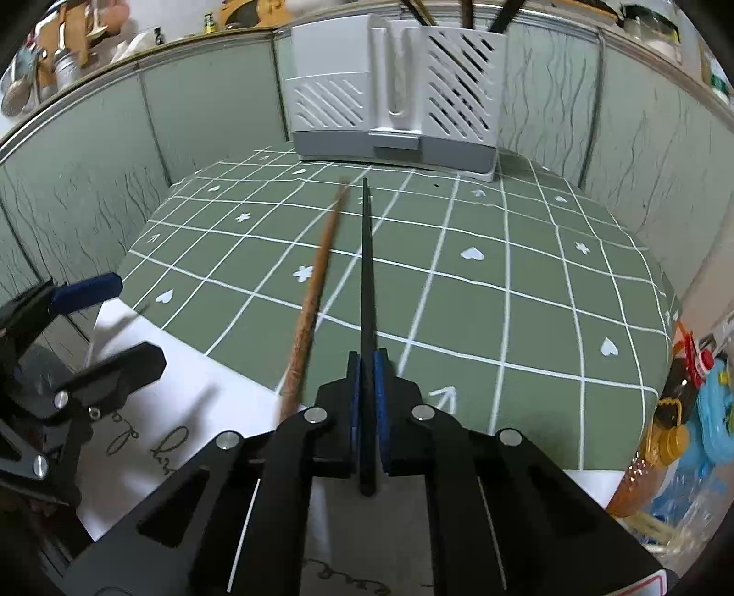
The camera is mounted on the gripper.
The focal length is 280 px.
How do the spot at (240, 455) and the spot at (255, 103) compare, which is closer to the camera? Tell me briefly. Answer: I'd say the spot at (240, 455).
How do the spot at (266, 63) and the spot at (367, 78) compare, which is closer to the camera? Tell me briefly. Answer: I'd say the spot at (367, 78).
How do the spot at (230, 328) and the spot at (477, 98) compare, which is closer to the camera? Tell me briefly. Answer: I'd say the spot at (230, 328).
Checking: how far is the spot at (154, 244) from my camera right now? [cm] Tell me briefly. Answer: Close to 22.1 cm.
